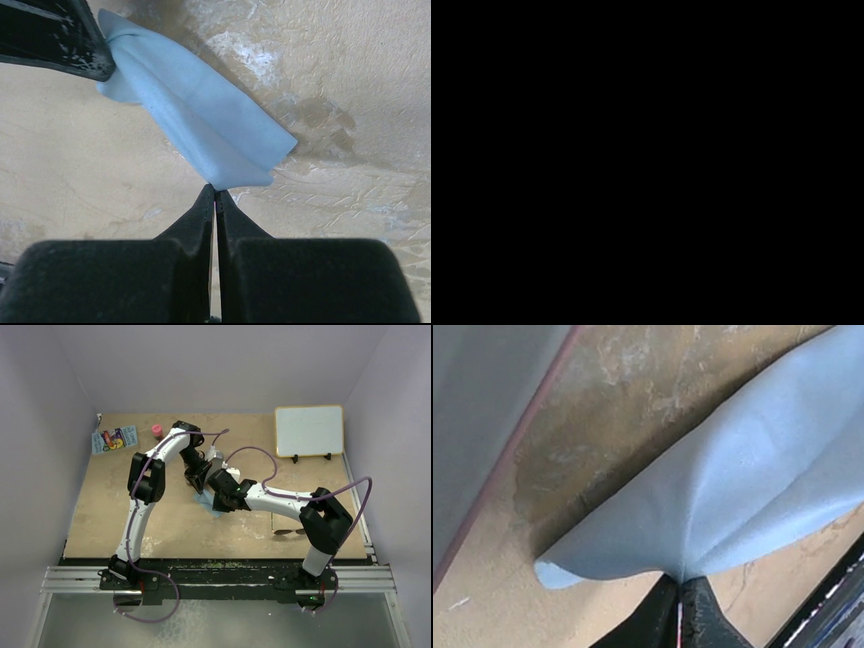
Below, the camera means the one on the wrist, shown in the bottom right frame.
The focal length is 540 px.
how much deeper in the frame is point (857, 501) than point (608, 381)
Round it.
Answer:
Close to 0.02 m.
is the light-blue cloth at (775, 470) closer than 0.3 m to the camera
Answer:
yep
Let me know the depth of point (476, 625). Round it.
Answer:
It's about 0.17 m away.
For this image, determine the depth of point (828, 485). Round it.
Answer:
Approximately 0.16 m.
How far does point (625, 483) lie from the point of view of this shot? Round it.
Answer:
Its depth is about 0.17 m.
